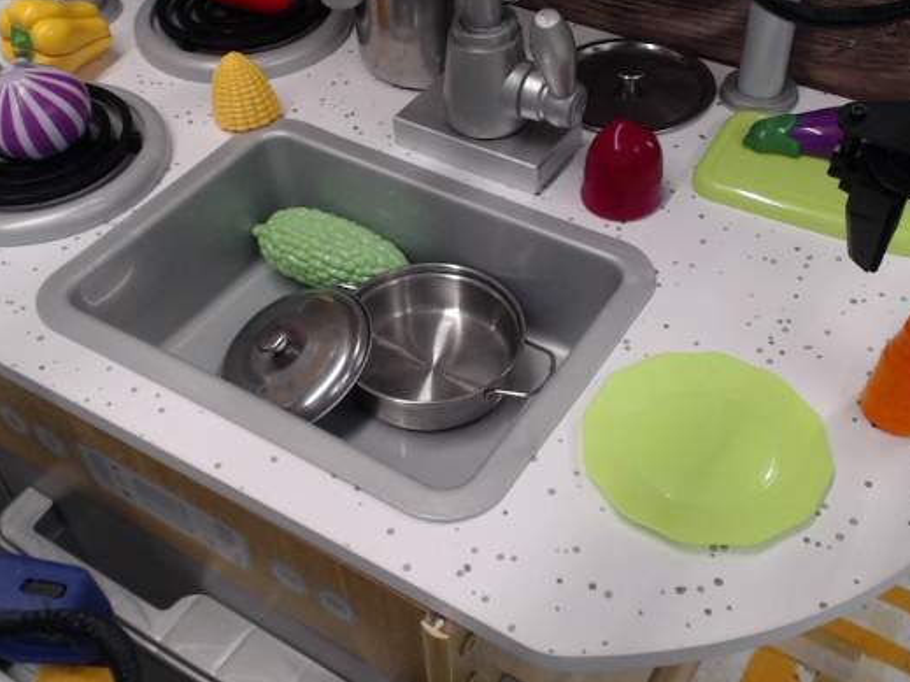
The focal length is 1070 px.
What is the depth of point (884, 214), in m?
0.370
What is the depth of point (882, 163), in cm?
36.4
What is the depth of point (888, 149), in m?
0.364
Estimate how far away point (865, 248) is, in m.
0.390
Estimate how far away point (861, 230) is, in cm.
38.2
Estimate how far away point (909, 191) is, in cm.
36.9
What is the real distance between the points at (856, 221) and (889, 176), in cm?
2.2
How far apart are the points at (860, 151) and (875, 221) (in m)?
0.025
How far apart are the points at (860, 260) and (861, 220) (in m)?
0.025
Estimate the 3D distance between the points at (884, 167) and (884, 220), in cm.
1.9
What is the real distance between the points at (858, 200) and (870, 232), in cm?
1.6
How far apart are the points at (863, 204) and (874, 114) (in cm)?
3.1
